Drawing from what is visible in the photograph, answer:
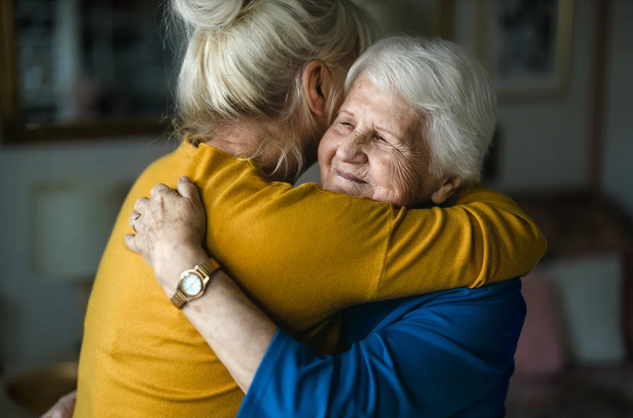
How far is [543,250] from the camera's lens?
105 cm

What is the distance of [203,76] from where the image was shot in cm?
103

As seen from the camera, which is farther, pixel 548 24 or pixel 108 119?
pixel 548 24

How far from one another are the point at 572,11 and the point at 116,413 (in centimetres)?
400

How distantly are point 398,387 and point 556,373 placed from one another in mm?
2576

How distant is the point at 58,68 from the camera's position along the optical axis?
2947 mm

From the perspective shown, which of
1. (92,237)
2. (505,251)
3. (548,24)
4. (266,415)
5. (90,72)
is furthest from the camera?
(548,24)

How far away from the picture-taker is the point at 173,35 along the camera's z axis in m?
3.24

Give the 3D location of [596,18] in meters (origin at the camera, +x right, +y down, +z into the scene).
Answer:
(1.98, -1.34, 4.03)

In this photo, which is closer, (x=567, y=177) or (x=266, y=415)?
(x=266, y=415)

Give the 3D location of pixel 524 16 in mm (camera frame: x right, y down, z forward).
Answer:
(1407, -1305, 3861)

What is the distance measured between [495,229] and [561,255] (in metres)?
2.76

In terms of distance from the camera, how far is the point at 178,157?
3.36ft

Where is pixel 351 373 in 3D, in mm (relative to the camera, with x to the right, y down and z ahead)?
(51, 238, 825)

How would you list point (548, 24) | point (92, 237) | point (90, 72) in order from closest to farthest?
point (92, 237) → point (90, 72) → point (548, 24)

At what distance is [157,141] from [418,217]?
2678 millimetres

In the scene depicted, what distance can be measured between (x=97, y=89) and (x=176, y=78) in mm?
438

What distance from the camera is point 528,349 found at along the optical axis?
118 inches

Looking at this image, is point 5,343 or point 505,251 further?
point 5,343

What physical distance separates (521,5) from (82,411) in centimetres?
375

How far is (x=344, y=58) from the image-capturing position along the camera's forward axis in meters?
1.15

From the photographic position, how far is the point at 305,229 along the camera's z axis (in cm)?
81

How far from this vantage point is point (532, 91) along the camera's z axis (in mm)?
3963
